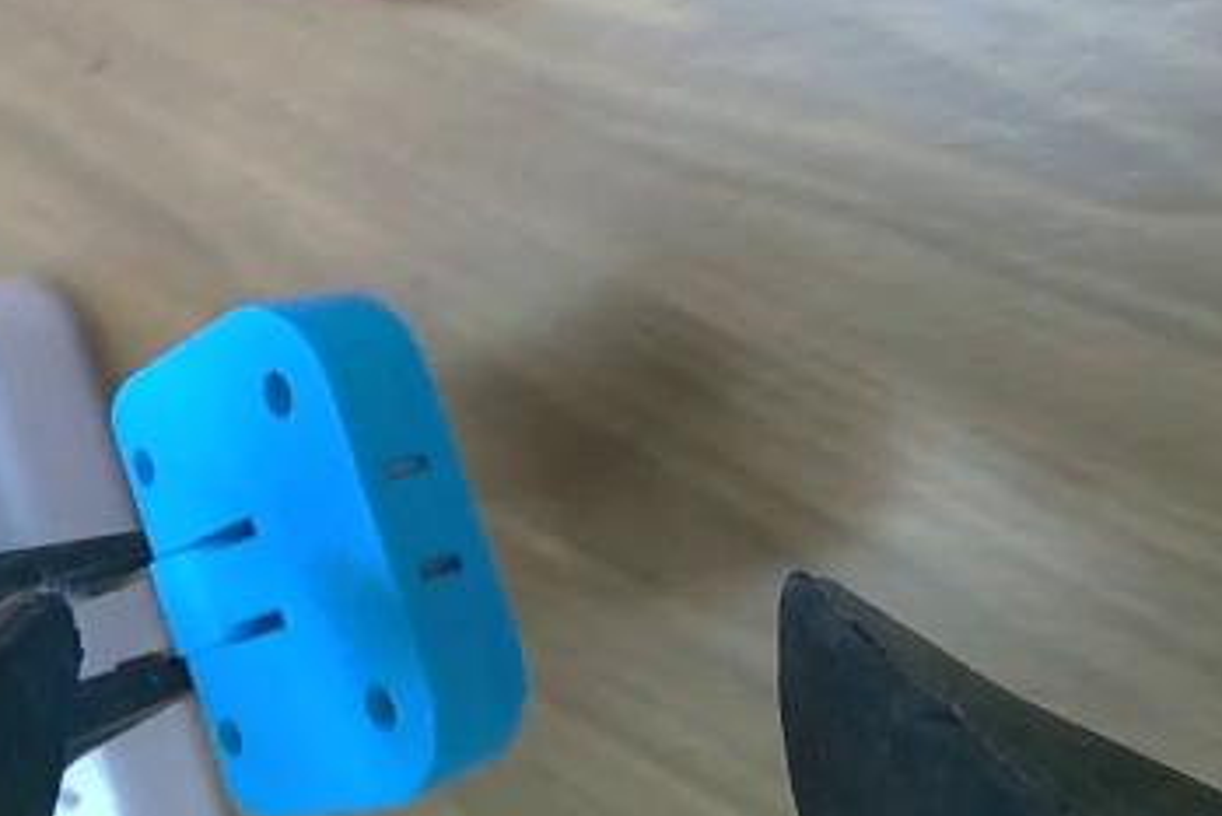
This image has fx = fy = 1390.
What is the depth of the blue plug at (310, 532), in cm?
17.1
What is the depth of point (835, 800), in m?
0.13
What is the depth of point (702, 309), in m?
0.21
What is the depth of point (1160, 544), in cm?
17.6
